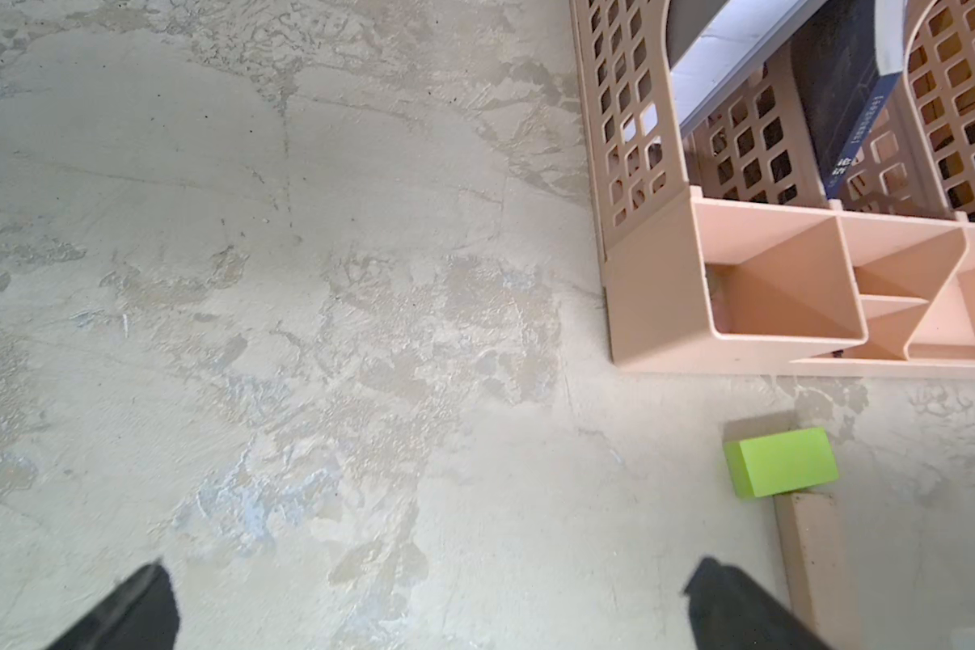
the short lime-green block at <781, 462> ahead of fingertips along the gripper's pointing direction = 17.4 cm
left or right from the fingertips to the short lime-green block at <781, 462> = right
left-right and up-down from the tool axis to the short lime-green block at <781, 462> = right by 19.1 cm, down by 13.7 cm
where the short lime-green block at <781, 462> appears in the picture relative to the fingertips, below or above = above
